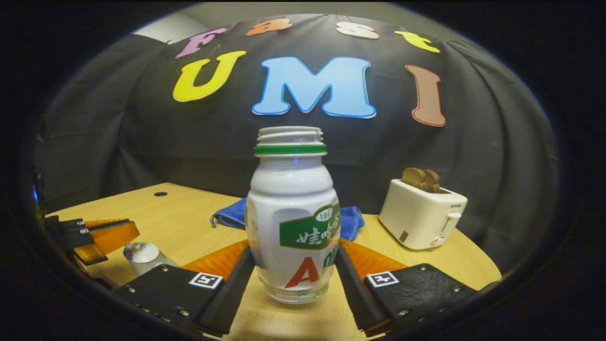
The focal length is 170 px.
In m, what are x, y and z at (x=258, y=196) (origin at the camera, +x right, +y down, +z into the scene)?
(-0.026, 0.017, 0.094)

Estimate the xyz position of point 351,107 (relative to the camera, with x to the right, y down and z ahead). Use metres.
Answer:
(0.144, -0.206, 0.434)

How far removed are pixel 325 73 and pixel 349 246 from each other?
503 mm

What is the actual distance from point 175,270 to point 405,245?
41.4 centimetres

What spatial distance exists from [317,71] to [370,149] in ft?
1.013

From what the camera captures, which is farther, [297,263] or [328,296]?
[328,296]

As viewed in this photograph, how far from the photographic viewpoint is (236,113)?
48.8 centimetres

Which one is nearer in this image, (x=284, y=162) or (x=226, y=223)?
(x=284, y=162)

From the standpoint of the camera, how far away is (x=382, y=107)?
16.42 inches

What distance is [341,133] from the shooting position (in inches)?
18.06

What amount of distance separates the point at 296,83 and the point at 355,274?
51.6 centimetres

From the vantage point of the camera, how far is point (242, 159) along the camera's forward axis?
526 mm

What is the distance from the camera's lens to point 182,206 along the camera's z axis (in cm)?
39.8

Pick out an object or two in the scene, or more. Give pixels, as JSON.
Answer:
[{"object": "teapot", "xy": [144, 255]}, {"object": "water bottle", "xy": [293, 217]}]

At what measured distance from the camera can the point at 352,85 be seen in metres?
0.413

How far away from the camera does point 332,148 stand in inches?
18.61

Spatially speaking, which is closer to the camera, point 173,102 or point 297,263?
point 297,263

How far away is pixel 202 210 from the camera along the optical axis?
403mm
